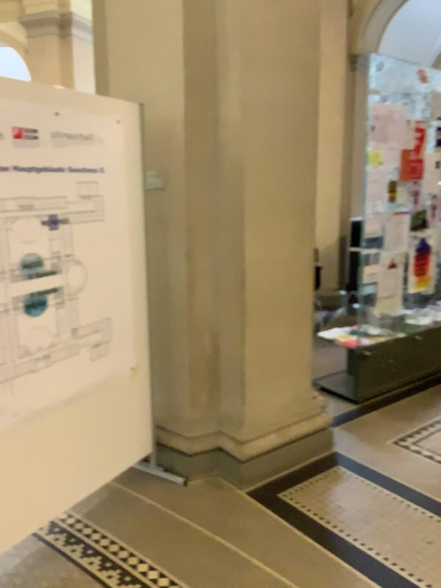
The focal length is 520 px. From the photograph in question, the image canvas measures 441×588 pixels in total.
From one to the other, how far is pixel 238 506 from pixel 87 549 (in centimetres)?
73

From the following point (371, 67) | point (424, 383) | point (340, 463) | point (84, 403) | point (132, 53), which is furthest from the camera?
point (424, 383)

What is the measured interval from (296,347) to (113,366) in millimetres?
1051

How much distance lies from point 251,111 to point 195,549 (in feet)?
6.62

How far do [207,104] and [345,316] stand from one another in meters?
2.45

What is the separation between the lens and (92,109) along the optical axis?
223 cm

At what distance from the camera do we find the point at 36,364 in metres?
2.09

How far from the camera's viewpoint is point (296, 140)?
271 cm

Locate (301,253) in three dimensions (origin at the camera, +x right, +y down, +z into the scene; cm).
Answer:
(44, -22, 283)

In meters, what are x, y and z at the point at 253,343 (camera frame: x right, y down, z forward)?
(0.17, 0.26, 2.72)

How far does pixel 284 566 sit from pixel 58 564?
945 millimetres

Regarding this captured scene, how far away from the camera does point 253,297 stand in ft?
8.79

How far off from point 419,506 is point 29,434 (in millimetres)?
1852

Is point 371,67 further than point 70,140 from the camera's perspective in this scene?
Yes

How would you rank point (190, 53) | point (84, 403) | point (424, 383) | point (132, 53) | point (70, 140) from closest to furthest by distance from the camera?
point (70, 140) → point (84, 403) → point (190, 53) → point (132, 53) → point (424, 383)

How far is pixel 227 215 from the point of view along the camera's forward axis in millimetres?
2651

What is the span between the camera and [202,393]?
2869mm

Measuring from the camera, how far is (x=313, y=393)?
319 centimetres

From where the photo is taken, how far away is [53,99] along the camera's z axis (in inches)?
80.4

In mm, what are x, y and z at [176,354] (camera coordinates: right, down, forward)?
(-240, 332, 2832)

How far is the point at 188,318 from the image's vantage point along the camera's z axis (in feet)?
9.10

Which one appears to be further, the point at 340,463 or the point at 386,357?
the point at 386,357

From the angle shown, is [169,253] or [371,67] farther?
[371,67]
